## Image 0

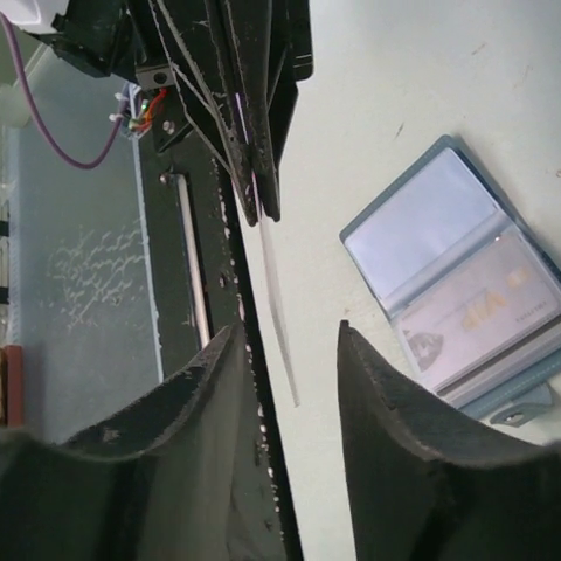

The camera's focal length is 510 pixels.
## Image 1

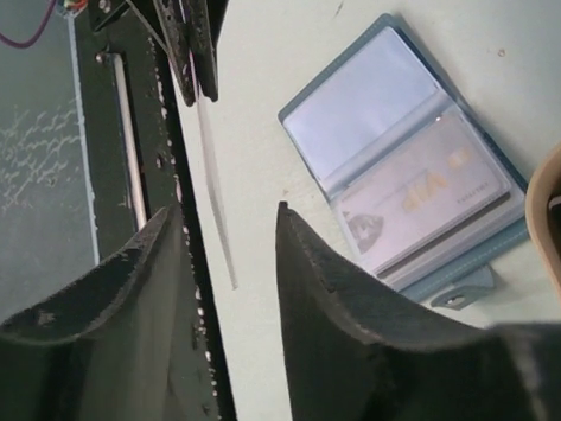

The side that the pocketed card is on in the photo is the right.
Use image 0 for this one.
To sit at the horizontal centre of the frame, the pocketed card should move left.
